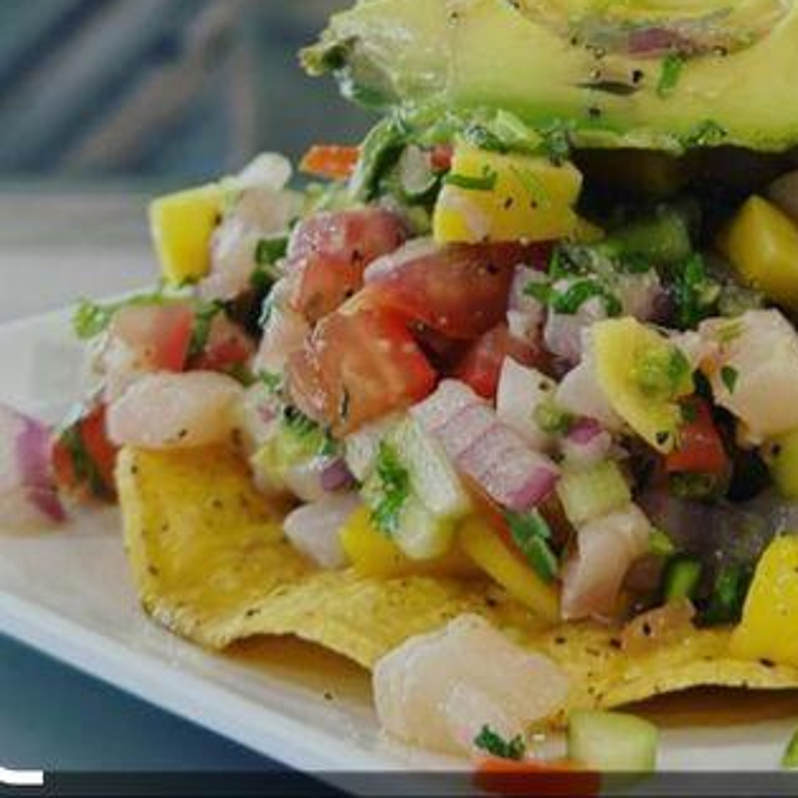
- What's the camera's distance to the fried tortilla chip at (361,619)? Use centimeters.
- approximately 45.9 centimeters
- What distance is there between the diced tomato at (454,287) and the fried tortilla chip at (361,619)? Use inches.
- approximately 2.1 inches
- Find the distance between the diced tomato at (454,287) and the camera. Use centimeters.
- approximately 48.9 centimeters
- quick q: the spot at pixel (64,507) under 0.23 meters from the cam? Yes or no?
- no
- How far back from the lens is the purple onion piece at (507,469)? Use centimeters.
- approximately 46.6 centimeters
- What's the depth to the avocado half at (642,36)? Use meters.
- approximately 0.487 meters
